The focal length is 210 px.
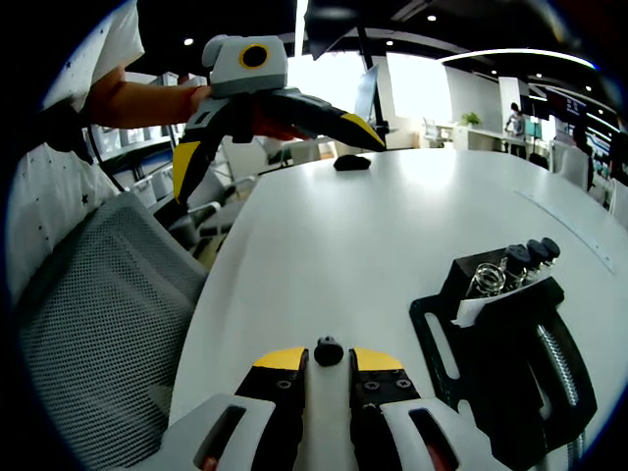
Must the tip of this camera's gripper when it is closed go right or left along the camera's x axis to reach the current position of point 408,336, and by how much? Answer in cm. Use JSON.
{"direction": "right", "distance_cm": 5.4}

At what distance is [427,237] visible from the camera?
0.21 metres

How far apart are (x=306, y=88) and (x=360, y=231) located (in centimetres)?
413.3

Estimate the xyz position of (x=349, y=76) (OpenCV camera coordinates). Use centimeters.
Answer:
(49.4, -332.4, 292.5)

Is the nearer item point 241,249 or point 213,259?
point 241,249

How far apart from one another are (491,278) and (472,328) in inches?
1.23

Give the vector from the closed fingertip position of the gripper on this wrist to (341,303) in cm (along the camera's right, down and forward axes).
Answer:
(1.0, -1.9, 3.6)

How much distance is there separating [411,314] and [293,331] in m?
0.09

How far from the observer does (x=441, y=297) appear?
0.14m

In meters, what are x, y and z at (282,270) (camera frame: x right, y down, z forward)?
(-0.042, 0.021, 0.208)

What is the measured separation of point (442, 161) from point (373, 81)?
411 millimetres

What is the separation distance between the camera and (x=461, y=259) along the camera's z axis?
4.58 inches

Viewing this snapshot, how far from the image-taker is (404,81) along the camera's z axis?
3.06 m

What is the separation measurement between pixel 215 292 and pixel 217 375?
0.10 m

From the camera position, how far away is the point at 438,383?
0.298 feet

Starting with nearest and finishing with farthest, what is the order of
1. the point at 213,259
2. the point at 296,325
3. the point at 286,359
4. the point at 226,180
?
the point at 286,359, the point at 296,325, the point at 213,259, the point at 226,180

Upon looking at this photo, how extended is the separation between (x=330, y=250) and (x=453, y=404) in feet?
0.60

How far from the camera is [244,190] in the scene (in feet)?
9.33

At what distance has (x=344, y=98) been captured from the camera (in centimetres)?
319.3

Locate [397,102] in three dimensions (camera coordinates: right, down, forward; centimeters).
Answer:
(154.2, -307.6, 334.3)

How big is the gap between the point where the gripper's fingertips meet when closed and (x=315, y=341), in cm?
1.5

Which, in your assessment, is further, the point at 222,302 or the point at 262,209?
the point at 262,209

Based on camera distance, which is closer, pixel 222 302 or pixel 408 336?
pixel 408 336

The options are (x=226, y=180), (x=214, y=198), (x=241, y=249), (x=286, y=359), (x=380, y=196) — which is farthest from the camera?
(x=226, y=180)

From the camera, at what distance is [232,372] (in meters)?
0.12

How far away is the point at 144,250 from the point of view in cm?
17.0

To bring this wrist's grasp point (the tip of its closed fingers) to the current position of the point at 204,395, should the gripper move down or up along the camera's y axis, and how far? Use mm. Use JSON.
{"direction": "down", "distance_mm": 41}
